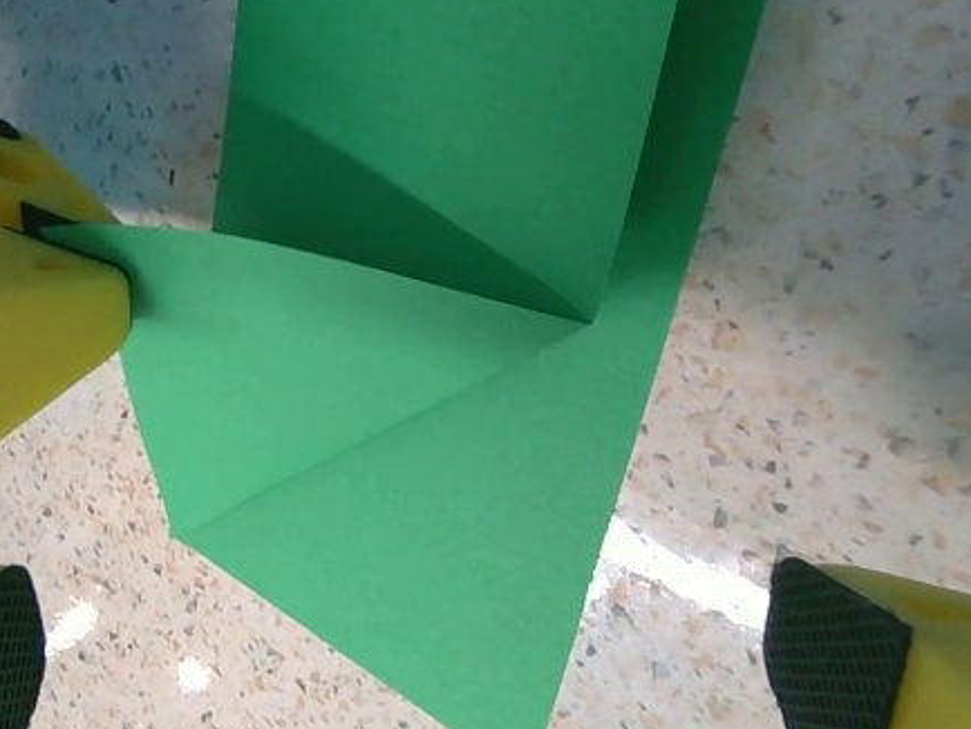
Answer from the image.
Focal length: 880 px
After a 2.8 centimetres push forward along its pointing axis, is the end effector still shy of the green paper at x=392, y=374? Yes
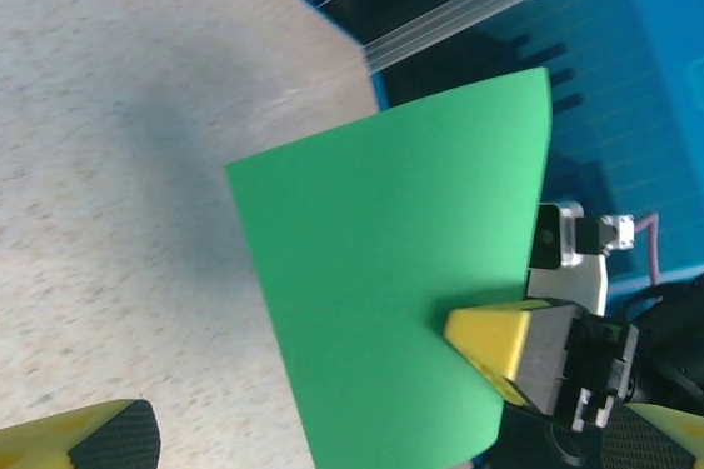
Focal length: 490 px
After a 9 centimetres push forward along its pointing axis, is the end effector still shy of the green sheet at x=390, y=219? Yes
